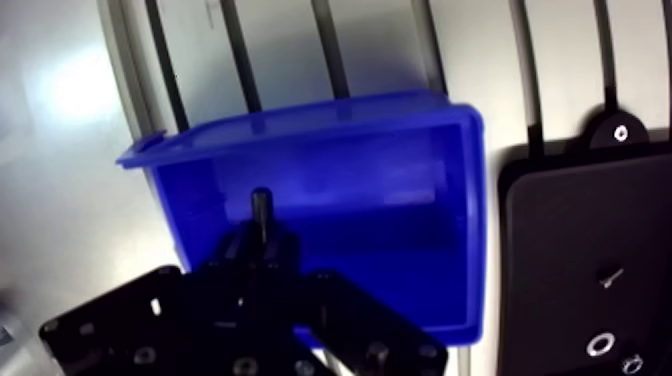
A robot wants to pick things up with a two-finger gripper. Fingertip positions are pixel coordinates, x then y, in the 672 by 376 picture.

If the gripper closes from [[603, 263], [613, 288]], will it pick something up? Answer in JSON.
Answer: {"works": true}

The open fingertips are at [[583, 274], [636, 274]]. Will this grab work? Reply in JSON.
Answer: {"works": false, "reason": "slips"}

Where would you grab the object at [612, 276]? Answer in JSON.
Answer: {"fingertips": [[604, 259], [615, 289]]}

